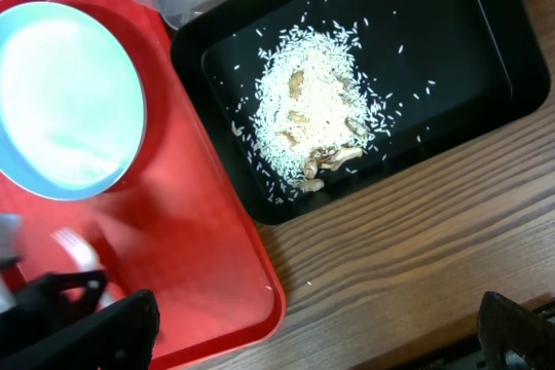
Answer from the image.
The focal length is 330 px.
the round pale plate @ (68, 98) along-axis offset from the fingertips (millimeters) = 262
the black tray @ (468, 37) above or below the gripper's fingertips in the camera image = above
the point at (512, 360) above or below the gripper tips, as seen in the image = below
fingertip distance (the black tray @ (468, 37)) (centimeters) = 28
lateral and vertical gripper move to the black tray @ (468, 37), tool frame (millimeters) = right by 129 / up by 68
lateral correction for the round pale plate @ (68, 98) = left
